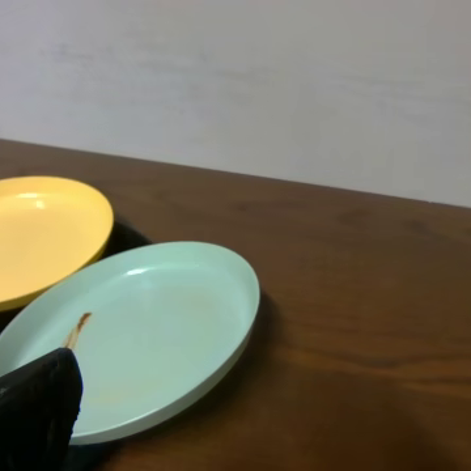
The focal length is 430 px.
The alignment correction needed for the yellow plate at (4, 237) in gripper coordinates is 0.269 meters left and 0.099 meters down.
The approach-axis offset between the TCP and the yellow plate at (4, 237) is 0.291 meters.
